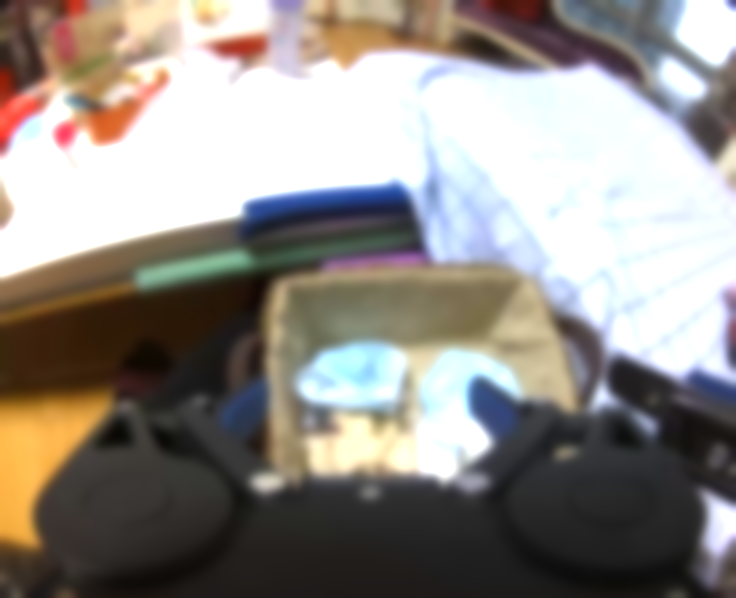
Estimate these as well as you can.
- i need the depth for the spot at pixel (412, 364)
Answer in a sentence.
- The distance between the lens and the spot at pixel (412, 364) is 321 millimetres.
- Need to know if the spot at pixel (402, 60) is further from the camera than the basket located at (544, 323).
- yes
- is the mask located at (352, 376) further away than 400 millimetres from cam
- no
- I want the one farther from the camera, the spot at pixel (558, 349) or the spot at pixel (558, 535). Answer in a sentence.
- Of the two, the spot at pixel (558, 349) and the spot at pixel (558, 535), the farther is the spot at pixel (558, 349).
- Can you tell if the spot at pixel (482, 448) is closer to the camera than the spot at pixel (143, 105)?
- yes
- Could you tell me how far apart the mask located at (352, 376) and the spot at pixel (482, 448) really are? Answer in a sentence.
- Measured point to point, the mask located at (352, 376) and the spot at pixel (482, 448) are 115 millimetres apart.
